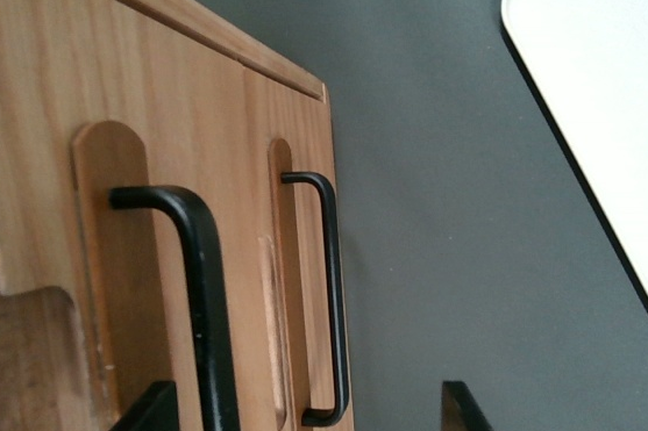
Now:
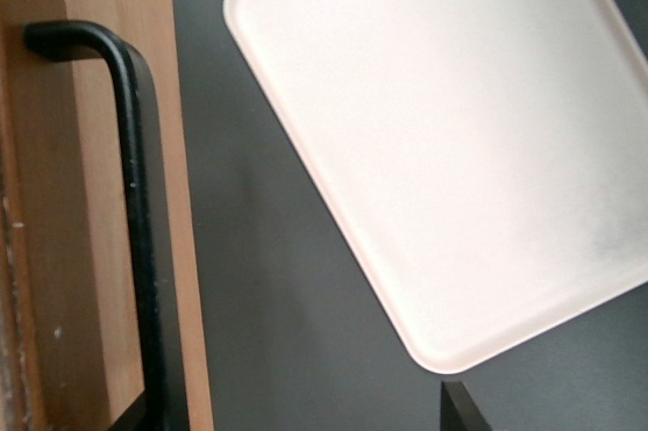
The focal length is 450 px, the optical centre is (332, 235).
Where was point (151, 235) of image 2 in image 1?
moved
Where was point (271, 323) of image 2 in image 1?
[525, 343]
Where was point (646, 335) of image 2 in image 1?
out of view
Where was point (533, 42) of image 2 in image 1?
out of view
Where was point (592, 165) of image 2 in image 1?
out of view
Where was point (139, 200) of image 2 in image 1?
moved
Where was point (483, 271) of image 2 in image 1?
out of view
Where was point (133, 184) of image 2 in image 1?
moved
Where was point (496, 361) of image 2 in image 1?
out of view
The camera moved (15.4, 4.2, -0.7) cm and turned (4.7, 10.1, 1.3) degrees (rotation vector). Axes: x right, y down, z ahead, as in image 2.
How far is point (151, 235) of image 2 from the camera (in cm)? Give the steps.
In image 1: it moved, so can't triangulate
Depth ≈ 12.7 cm
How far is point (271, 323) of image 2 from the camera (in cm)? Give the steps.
In image 1: (525, 343)
Lens distortion: small
Without the rotation = (525, 343) rotated by (-4.7, -10.1, -1.3) degrees = (443, 372)
Shift in x = 443 − 271 = 172 px
Pixels from centre = 443 − 332 = 111 px
Depth = (focal length × move right − pixels from centre × move ahead) ÷ shift = (450 × 15.4 − 111 × (-0.7)) ÷ 172 = (6930 − (-77.7)) ÷ 172 = 7007.7 ÷ 172 = 40.7 cm
